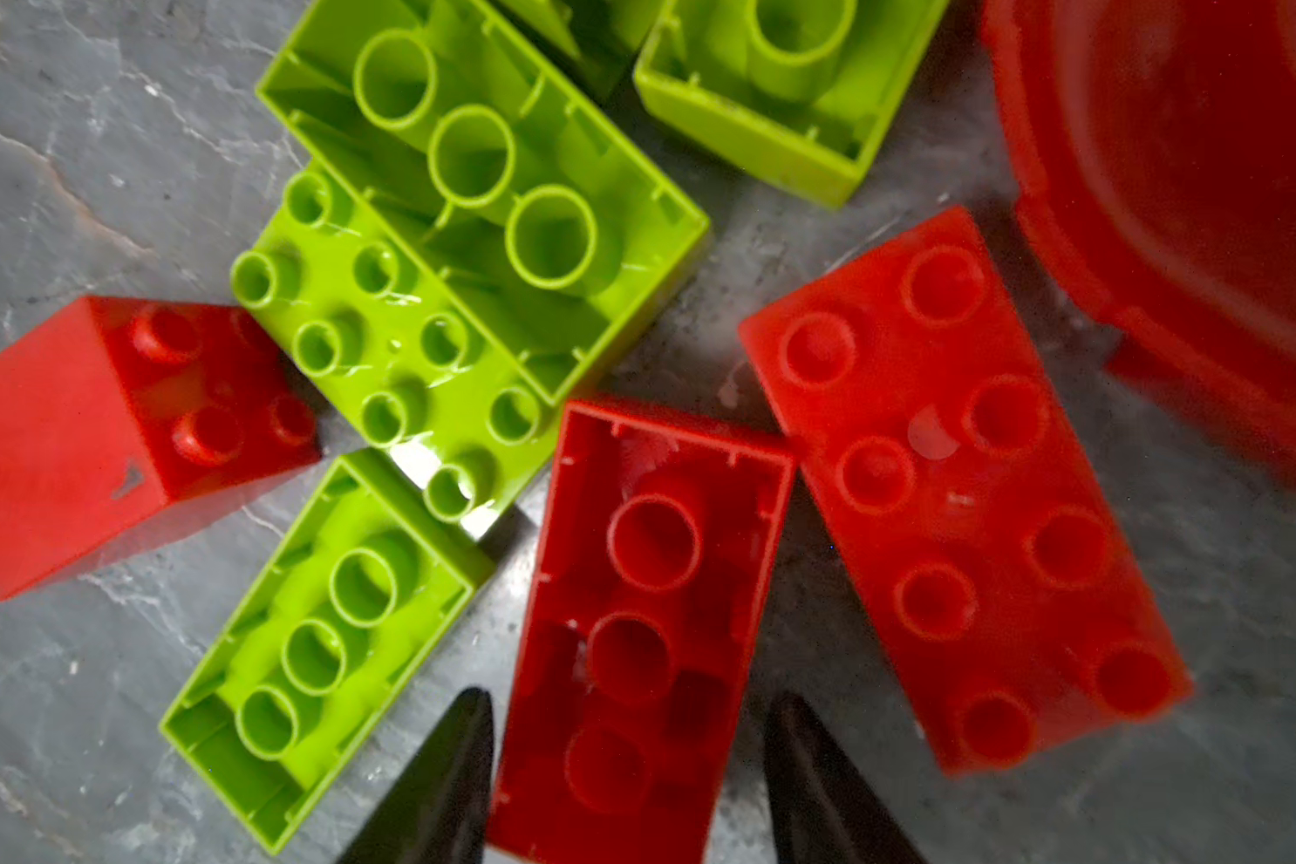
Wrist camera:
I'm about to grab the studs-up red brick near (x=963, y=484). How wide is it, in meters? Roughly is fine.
0.03 meters
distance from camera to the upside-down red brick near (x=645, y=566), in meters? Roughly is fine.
0.08 meters
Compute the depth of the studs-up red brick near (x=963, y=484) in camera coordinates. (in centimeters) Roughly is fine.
7 centimeters
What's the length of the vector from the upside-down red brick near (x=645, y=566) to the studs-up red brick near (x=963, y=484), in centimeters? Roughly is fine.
4 centimeters
